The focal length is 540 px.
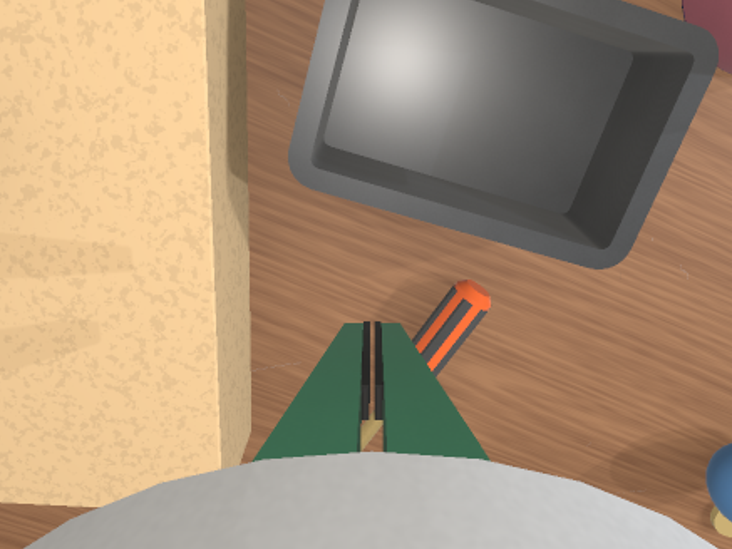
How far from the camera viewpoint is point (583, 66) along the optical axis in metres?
0.199

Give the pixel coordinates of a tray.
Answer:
(493, 97)

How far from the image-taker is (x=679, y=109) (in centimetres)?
16.4

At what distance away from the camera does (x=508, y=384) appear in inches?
10.23

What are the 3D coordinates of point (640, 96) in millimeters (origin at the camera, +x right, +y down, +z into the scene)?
(99, -64, 185)

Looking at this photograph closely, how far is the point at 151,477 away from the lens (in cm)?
21.9

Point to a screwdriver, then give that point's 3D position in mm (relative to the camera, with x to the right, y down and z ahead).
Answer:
[444, 333], at (34, 24, 229)

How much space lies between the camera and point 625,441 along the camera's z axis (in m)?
0.271

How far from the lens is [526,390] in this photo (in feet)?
0.856

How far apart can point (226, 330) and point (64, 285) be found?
0.187ft

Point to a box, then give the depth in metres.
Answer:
(94, 139), 0.167 metres

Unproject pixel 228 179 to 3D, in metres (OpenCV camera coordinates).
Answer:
(-0.049, -0.034, 0.193)

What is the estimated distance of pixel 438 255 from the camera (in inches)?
9.24

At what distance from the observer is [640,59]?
0.627 ft
